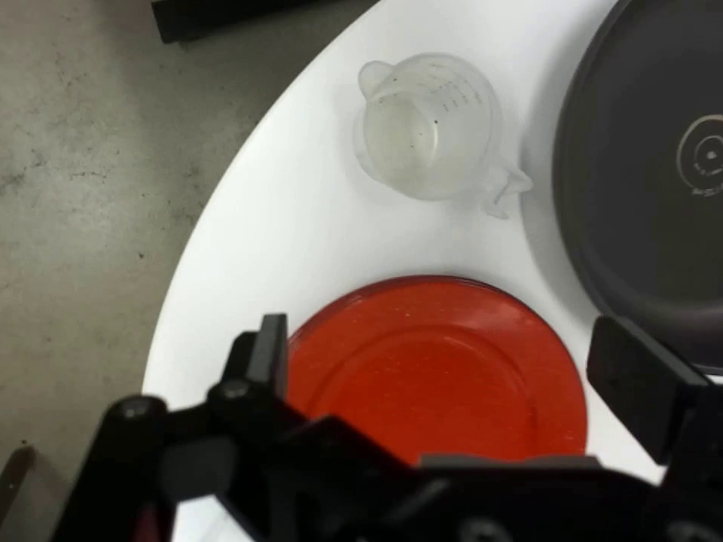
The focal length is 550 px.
depth from camera for point column 559, row 308
Roughly is fine.
44 cm
How much extra distance from the camera does point column 64, row 160 have compared with point column 590, row 481? Roughly is fine.
96 cm
What's the depth of point column 92, row 256 in this frame? Roughly is fine.
109 cm
How far is point column 443, row 32 from where the picture was taken? Roughly is fine.
39 cm
Find the distance between point column 92, row 256 and point column 514, row 75. Roughly is fine.
96 cm
Find the depth of point column 581, row 369. Roughly is fine.
45 cm
